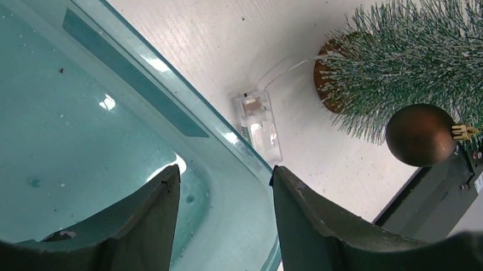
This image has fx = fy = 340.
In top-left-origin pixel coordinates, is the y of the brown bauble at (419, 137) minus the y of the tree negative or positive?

Positive

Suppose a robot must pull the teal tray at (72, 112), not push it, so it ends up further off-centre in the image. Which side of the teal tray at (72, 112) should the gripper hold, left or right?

Left

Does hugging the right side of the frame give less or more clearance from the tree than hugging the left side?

Less

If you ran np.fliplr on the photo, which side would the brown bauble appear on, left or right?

Left

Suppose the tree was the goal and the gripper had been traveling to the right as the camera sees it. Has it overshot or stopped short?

Stopped short

